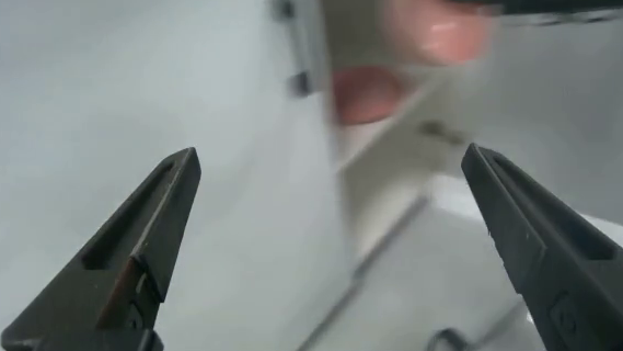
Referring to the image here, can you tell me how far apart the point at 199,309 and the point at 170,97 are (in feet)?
0.82

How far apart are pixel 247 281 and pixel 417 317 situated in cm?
46.4

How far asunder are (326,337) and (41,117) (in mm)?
686

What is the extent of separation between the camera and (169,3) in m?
0.24

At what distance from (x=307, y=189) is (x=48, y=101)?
309mm

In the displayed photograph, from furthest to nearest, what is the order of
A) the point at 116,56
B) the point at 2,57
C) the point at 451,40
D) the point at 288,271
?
the point at 288,271
the point at 451,40
the point at 116,56
the point at 2,57

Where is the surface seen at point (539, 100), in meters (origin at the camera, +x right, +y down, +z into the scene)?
(0.397, -0.131, 0.630)

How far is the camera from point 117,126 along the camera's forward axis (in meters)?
0.24

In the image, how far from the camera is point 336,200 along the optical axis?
0.55 m

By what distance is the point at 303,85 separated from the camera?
377 millimetres

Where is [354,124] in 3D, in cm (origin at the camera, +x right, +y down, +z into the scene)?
(6.8, -8.3, 58.5)

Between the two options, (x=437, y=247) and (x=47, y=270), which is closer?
(x=47, y=270)

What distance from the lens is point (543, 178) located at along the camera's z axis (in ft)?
2.37

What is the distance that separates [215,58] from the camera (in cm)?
28.2

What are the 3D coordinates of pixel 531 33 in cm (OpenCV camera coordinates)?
(34.9, -22.6, 57.1)

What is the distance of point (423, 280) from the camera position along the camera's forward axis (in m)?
0.82

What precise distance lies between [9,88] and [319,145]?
311 millimetres

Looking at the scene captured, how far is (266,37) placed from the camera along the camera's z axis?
313 mm

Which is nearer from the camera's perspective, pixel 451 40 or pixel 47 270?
pixel 47 270

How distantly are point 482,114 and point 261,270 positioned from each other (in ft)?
1.73

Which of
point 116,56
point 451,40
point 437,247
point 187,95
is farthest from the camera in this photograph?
point 437,247

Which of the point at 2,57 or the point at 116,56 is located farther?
the point at 116,56

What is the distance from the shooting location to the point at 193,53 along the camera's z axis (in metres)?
0.27
